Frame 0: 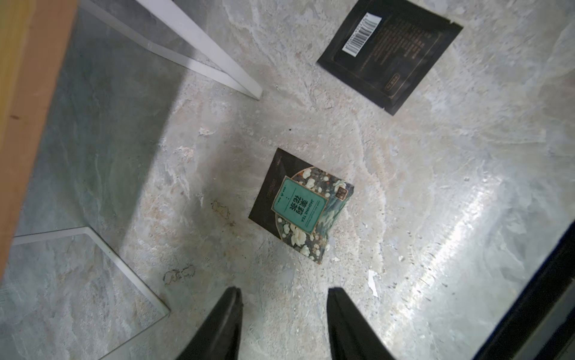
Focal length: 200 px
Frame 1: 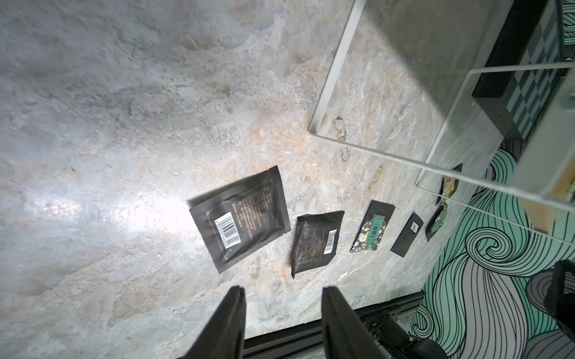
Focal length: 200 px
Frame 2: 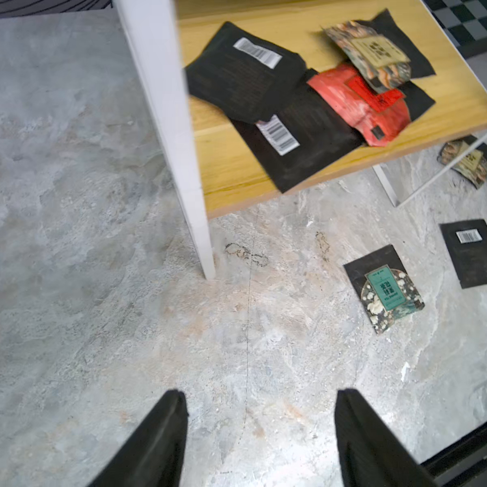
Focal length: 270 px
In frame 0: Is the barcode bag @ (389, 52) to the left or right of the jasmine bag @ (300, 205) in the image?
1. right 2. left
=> 1.
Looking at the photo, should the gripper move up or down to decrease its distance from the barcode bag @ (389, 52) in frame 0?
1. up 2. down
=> 1.
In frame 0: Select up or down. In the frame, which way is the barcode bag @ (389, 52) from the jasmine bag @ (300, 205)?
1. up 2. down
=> 1.
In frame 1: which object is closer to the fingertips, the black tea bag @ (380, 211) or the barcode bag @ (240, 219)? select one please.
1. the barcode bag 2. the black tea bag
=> 1.
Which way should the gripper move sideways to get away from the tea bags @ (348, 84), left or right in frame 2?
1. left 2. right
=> 1.
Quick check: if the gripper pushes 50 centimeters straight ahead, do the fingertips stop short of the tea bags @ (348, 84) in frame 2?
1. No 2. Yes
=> 1.
